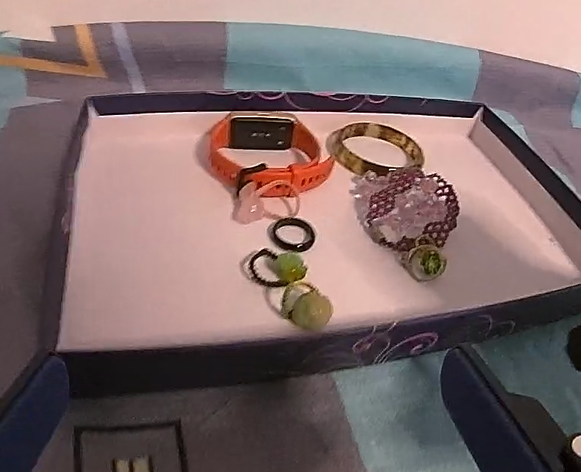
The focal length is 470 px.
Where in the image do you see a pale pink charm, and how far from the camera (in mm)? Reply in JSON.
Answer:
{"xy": [254, 206], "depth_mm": 239}

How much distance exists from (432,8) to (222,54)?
0.674ft

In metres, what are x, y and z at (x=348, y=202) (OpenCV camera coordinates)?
(0.033, -0.019, 0.265)

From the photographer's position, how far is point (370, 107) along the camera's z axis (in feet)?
1.042

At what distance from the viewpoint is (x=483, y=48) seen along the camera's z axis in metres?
0.427

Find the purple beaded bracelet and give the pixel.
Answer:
(408,209)

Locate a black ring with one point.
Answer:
(295, 236)

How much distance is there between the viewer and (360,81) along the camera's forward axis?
397 millimetres

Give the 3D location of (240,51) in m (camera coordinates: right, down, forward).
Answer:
(-0.039, -0.150, 0.356)

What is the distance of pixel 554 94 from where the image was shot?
464 millimetres

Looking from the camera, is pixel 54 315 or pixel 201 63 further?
pixel 201 63

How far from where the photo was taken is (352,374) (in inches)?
7.22

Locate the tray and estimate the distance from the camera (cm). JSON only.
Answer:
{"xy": [537, 179], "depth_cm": 29.3}

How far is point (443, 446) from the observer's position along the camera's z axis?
0.164 metres

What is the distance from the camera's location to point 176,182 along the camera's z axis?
253 mm

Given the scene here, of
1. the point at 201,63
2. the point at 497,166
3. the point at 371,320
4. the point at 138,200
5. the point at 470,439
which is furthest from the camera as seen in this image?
the point at 201,63

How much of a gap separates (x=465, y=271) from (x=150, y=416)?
17.3 cm

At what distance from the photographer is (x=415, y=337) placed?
7.02 inches

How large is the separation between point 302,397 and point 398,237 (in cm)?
10.9

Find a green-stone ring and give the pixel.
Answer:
[427, 260]

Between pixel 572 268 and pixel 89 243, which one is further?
pixel 572 268

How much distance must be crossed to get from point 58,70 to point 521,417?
0.379m

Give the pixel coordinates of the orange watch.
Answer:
(268, 153)
